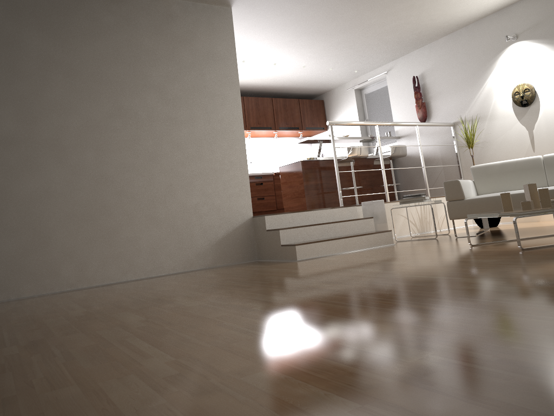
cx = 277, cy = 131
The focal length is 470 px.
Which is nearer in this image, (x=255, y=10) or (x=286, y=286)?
(x=286, y=286)

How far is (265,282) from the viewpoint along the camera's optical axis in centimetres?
303

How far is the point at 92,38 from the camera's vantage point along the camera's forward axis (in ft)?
14.8

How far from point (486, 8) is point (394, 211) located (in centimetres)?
294

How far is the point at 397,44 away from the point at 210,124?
3658mm

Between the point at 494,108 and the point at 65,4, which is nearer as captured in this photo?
the point at 65,4

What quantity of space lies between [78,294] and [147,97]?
75.6 inches

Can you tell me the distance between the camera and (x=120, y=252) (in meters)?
4.22

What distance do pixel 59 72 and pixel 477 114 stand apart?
490 cm

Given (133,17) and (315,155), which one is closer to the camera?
(133,17)

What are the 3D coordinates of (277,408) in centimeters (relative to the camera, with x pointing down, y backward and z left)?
(57, -97, 0)

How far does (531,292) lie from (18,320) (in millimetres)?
2554

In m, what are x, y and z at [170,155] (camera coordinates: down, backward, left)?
(0.23, -4.64, 1.05)

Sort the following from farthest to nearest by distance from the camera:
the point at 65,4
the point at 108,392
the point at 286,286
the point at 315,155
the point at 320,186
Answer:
the point at 315,155, the point at 320,186, the point at 65,4, the point at 286,286, the point at 108,392

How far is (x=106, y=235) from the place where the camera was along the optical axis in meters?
4.18

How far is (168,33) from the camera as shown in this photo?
4.92 meters

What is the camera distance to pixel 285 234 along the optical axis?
454 centimetres

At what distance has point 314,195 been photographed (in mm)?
6983

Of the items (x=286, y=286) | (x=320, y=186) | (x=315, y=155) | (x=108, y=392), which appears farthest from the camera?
(x=315, y=155)

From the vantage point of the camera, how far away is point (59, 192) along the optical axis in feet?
13.3

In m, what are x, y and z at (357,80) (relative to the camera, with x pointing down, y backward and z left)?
(-0.96, -8.80, -1.50)

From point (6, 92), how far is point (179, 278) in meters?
2.15

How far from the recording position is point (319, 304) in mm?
2057
